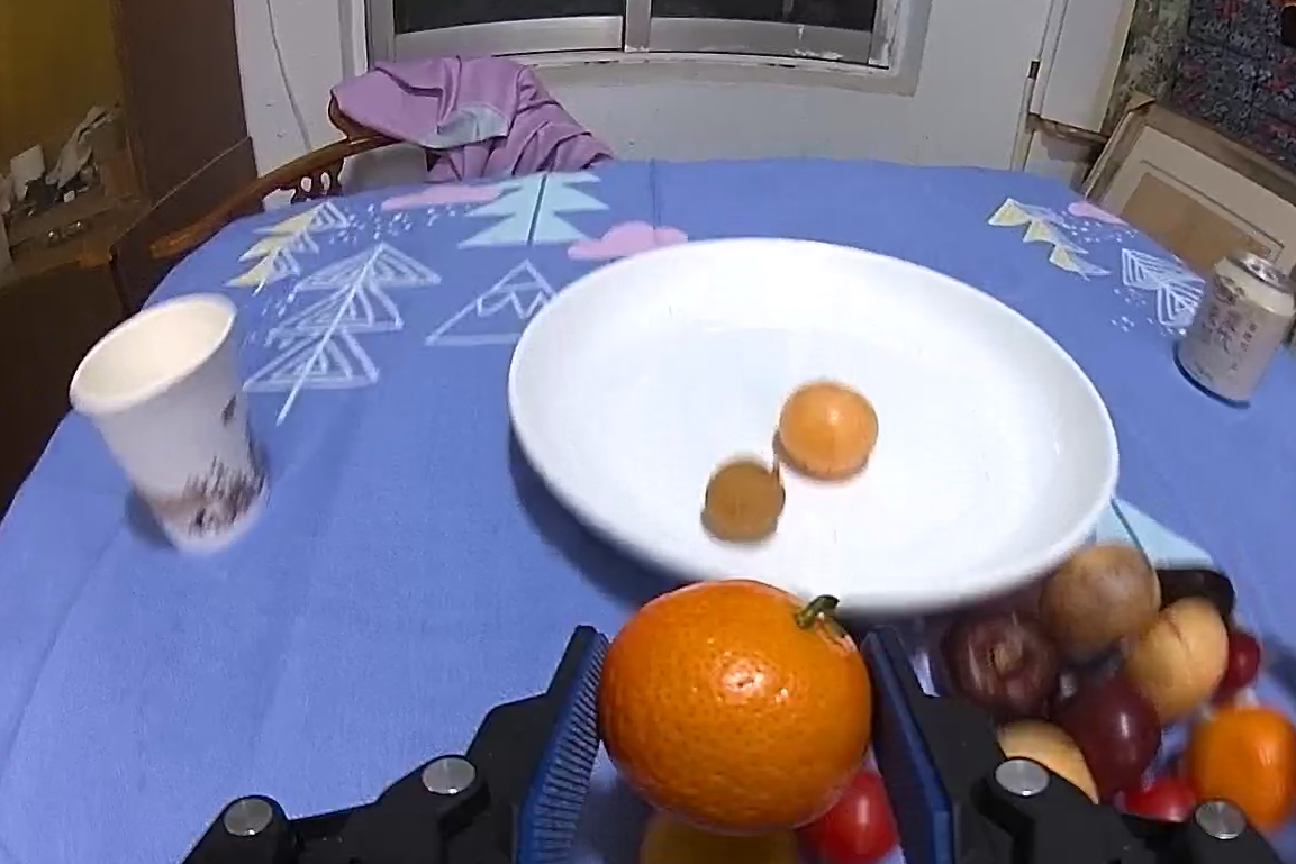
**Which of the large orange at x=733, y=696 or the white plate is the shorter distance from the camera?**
large orange

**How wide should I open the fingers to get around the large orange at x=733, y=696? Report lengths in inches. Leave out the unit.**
1.6

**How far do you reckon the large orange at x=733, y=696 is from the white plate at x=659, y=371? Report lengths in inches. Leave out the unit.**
9.4

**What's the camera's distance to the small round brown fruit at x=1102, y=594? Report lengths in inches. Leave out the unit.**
7.8

